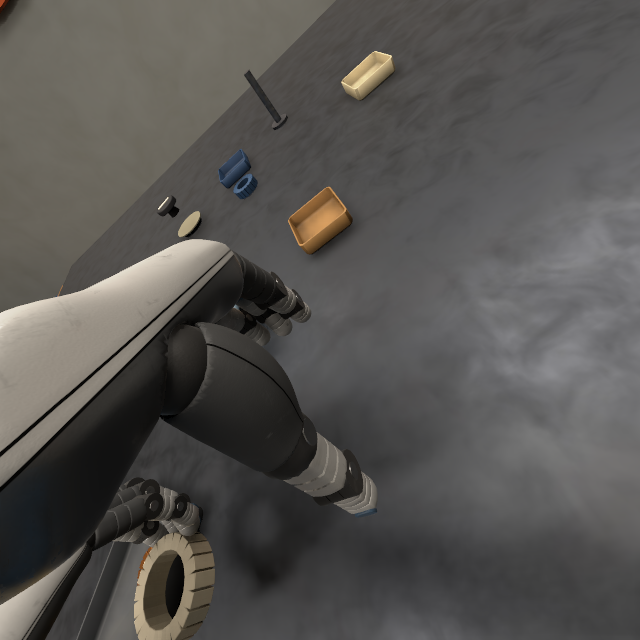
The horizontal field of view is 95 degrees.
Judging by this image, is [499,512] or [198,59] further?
[198,59]

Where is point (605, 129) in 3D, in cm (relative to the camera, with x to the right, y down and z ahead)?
(32.8, -21.9, 33.8)

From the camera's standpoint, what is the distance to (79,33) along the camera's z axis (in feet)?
7.747

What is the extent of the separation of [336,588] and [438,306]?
305 millimetres

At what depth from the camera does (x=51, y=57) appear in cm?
240.7

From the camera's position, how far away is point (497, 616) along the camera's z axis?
8.46 inches

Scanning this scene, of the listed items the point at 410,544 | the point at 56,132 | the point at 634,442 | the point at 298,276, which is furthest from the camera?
the point at 56,132

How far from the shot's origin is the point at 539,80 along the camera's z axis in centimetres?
42.4

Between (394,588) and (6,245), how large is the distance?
478.1 centimetres

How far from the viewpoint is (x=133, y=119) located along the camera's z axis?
2830 mm

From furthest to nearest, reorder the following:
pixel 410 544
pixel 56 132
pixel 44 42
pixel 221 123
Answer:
pixel 56 132 > pixel 44 42 > pixel 221 123 > pixel 410 544

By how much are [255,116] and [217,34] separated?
2.444 metres

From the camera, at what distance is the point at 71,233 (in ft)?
11.078

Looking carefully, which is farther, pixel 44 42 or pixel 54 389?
pixel 44 42

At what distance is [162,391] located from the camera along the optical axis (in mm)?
87

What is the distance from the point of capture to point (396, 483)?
28.9 centimetres

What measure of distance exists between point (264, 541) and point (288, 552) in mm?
35

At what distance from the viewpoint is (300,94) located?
917 mm

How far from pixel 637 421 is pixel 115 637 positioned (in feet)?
2.043

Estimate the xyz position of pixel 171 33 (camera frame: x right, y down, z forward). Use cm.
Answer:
(-126.7, -244.5, 250.7)

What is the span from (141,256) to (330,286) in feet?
2.887

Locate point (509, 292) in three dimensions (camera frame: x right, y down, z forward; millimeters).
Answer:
(202, -29, 313)

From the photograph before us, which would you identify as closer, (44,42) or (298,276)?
(298,276)
